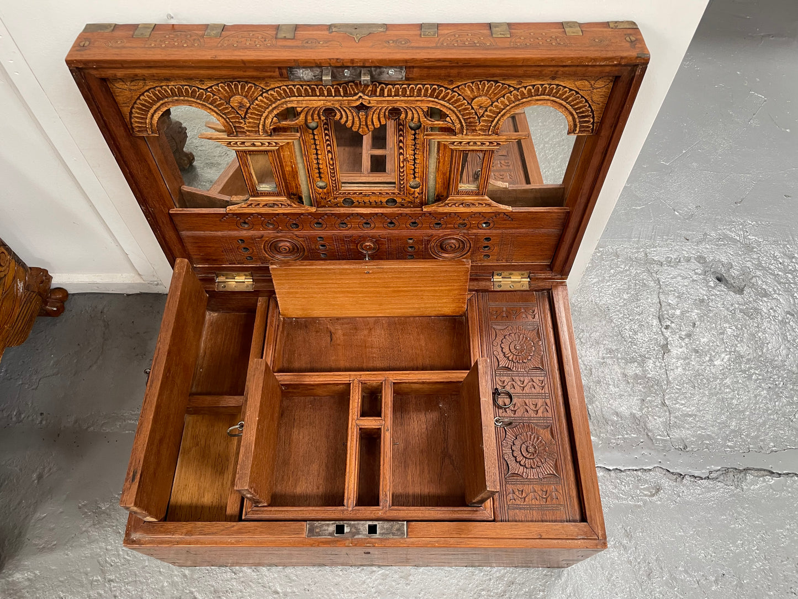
Seen from the camera, the carved wooden object at <366, 286> lies at a depth of 0.859 m.
The carved rosette at <529, 452> is at a depth of 0.810 m.
The carved wooden object at <366, 286> and the metal lock plate at <346, 73> are 0.257 m apart.
Comparing how far the sliding wooden lid at <371, 288> and the metal lock plate at <346, 73> are from the camera, the nearer is the metal lock plate.
